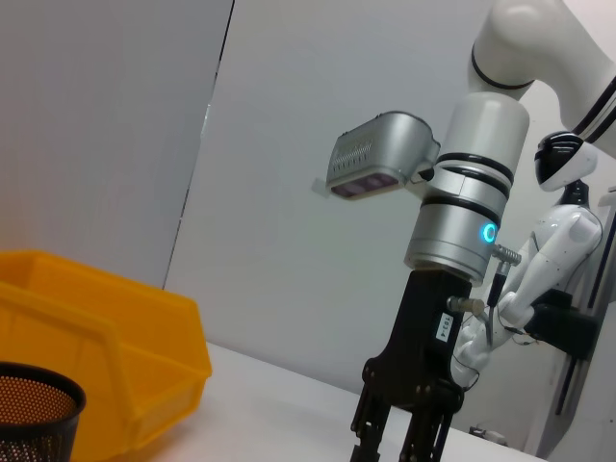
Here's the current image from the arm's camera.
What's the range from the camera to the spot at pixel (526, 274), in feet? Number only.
6.1

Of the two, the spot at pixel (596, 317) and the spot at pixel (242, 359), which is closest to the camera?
spot at pixel (242, 359)

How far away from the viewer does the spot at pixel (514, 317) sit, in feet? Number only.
6.1

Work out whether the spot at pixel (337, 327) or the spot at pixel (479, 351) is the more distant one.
spot at pixel (479, 351)

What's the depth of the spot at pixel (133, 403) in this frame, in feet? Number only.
1.4

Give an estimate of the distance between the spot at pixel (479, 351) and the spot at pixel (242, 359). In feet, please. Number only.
4.2

